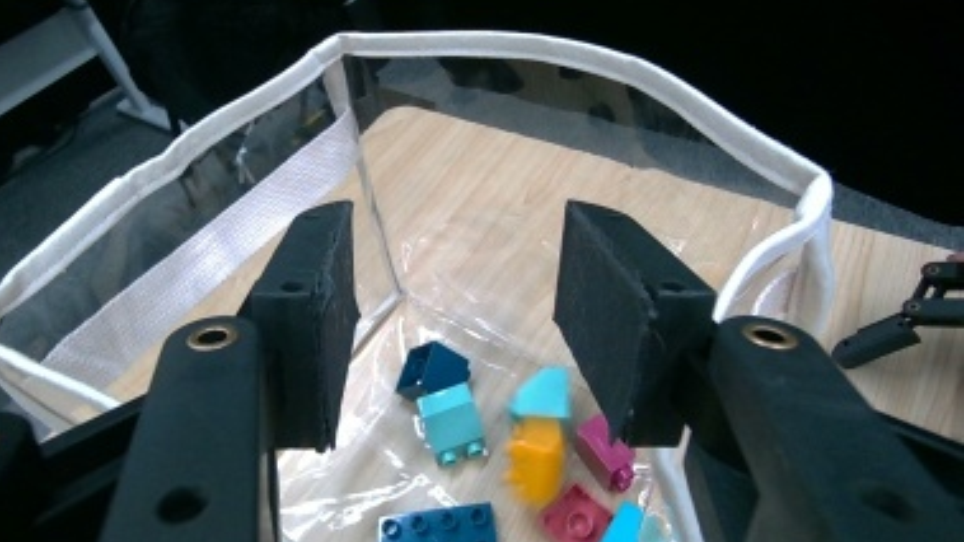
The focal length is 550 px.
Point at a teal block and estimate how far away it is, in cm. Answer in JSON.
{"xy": [448, 408], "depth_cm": 31.6}
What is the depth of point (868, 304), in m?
0.352
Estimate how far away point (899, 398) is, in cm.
31.3
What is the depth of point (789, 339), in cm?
7.4
